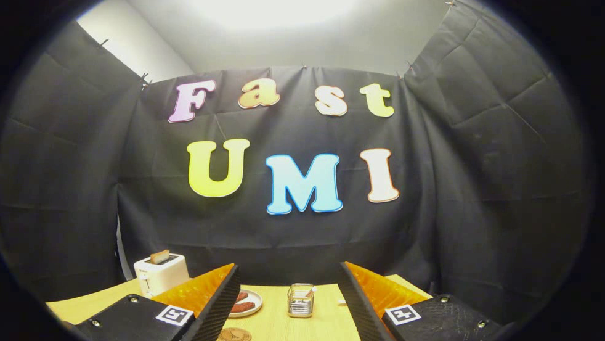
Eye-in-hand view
which one closer to camera, the plate near [255, 299] or pixel [159, 309]? Going with pixel [159, 309].
Find out if the white toaster near [160, 272] is farther than 90 cm from the camera No.
Camera distance of pixel [384, 51]? Give it in centimetres. Roughly 158.2 cm.
How far does pixel [253, 41] lie from the point of view of this shot? Give it in centimetres. 167.2 cm, roughly.
Which sits in front relative to the camera, pixel [450, 203] or pixel [187, 311]? Pixel [187, 311].
What distance is pixel [148, 306] from the camera at? Give it in centimetres. 5.0 cm, roughly.
